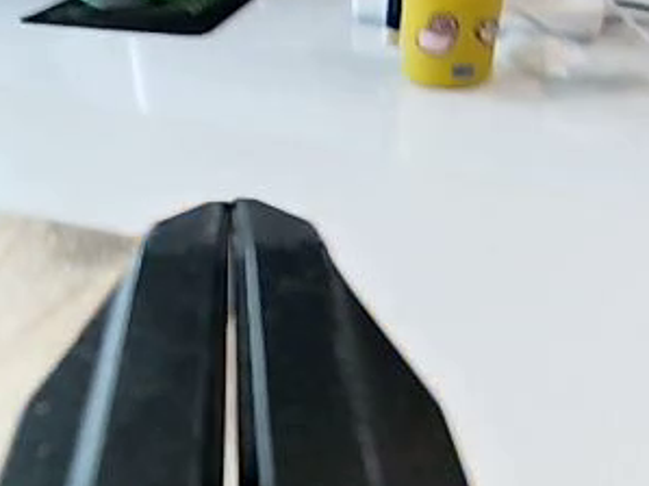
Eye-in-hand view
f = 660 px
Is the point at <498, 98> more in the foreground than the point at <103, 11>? yes
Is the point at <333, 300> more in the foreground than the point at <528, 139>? yes
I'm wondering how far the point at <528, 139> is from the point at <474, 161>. 4.8 cm
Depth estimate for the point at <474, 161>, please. The camera is 41.9 cm from the point at <474, 161>.
